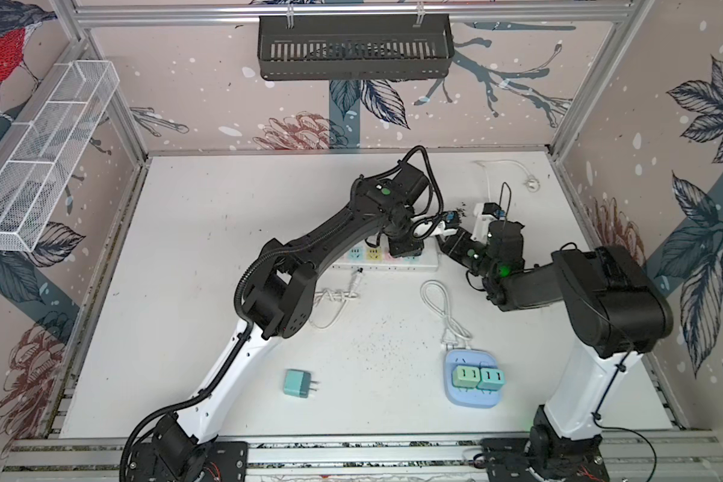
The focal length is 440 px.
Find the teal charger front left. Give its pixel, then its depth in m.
(297, 383), 0.818 m
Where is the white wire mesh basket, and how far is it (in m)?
(12, 218), 0.709 m
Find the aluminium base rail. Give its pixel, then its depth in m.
(448, 466), 0.758 m
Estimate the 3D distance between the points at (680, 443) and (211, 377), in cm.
83.0
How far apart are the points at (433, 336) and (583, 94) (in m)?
0.728
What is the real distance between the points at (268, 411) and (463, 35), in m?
0.908
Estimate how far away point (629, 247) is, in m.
0.975
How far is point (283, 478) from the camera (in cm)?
73.8
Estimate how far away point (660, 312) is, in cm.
51.7
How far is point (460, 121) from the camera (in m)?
1.215
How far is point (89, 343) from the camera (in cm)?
90.0
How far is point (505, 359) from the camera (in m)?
0.862
